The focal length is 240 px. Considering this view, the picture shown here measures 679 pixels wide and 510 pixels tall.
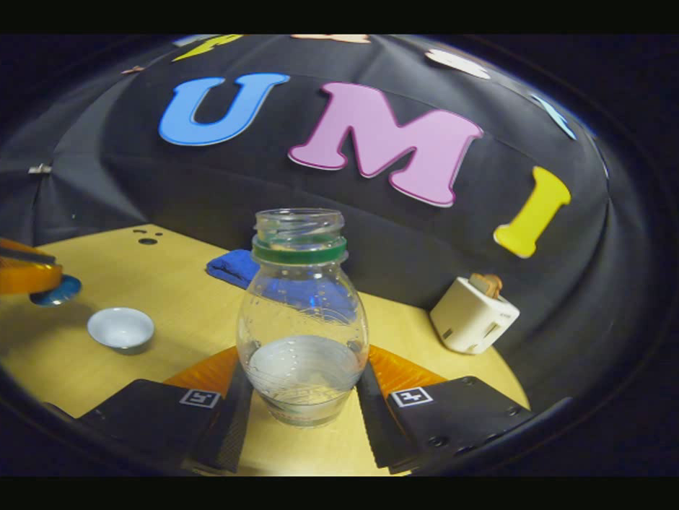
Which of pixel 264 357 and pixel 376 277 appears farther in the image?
pixel 376 277

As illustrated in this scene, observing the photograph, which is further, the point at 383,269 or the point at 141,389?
the point at 383,269

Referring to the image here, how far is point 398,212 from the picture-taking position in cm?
55.4

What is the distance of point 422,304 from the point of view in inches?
25.48

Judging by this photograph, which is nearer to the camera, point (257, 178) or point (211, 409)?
point (211, 409)

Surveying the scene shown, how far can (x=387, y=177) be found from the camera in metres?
0.52

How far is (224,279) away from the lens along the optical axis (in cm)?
45.7

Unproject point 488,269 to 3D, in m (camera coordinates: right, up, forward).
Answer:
(0.427, -0.033, 0.580)

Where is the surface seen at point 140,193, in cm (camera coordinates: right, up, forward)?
(-62.6, 25.4, 54.8)

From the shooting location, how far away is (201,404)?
2.23 inches

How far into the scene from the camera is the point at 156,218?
0.60 m

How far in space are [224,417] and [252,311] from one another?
0.05 meters

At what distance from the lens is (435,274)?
0.61 meters

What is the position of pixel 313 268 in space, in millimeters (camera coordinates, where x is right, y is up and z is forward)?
(-9, -5, 86)

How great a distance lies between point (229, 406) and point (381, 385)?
6.6 centimetres

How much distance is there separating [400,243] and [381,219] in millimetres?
83

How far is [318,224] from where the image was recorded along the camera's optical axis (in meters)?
0.08

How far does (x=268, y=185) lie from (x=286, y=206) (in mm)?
77

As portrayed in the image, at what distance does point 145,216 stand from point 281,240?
2.681ft

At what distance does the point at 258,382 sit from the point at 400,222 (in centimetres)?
53.4

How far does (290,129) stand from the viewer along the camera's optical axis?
493 millimetres
